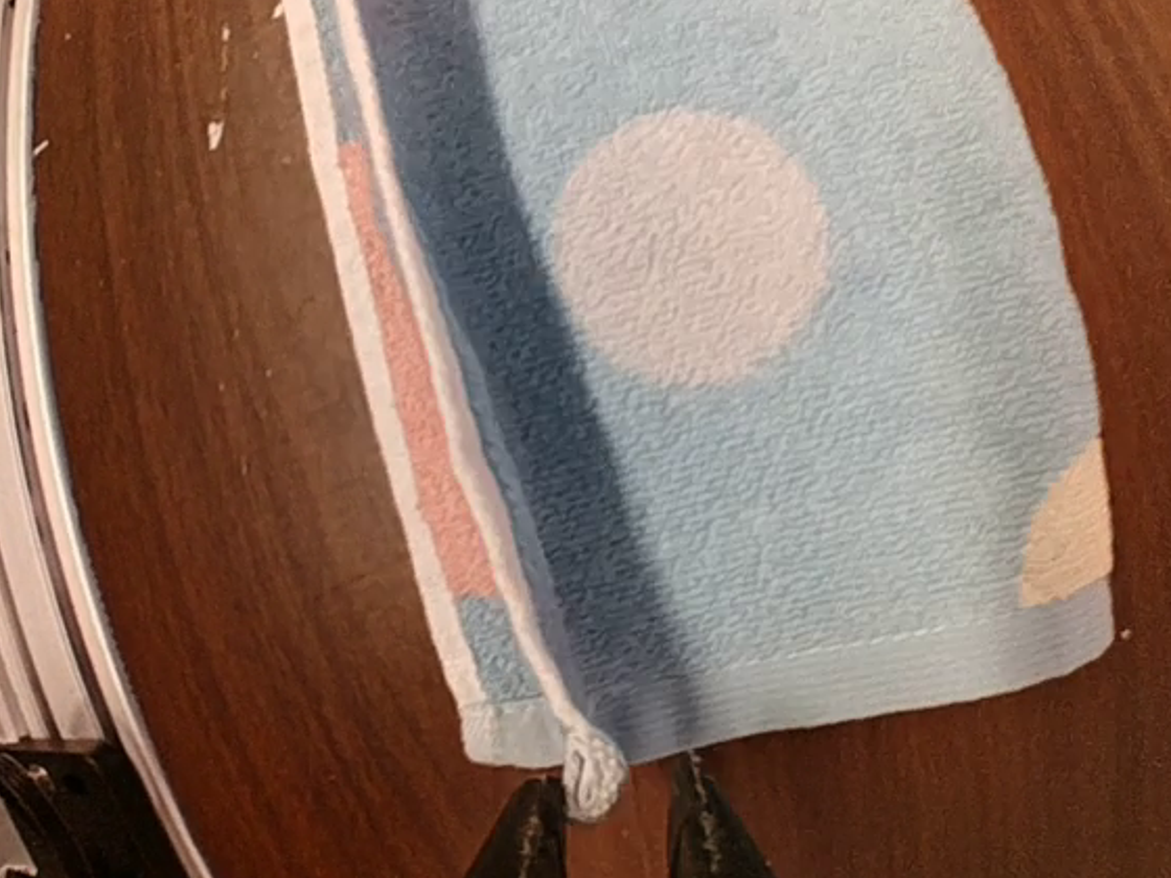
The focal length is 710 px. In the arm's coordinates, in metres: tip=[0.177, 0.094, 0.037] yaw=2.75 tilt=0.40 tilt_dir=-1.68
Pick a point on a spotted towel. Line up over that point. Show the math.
Spotted towel: pixel (714, 316)
Going straight down, the gripper lands at: (634, 732)
Offset right in the image ≈ 0.014 m
Offset up in the image ≈ 0.071 m
Image right, in the arm's axes = (cos(yaw), sin(yaw)) = (cos(2.75), sin(2.75)) = (-0.924, 0.382)
Image up, in the arm's axes = (-sin(yaw), cos(yaw)) = (-0.382, -0.924)
Move = offset right × image right + offset up × image up = 0.014 × (-0.924, 0.382) + 0.071 × (-0.382, -0.924) = (-0.040, -0.060) m
New position = tip + move = (0.177, 0.094) + (-0.040, -0.060) = (0.137, 0.034) m
Distance to move = √((-0.040)² + (-0.060)²) = 0.072 m
Lined up already (within 0.02 m)? 0.072 ≥ 0.02, so no
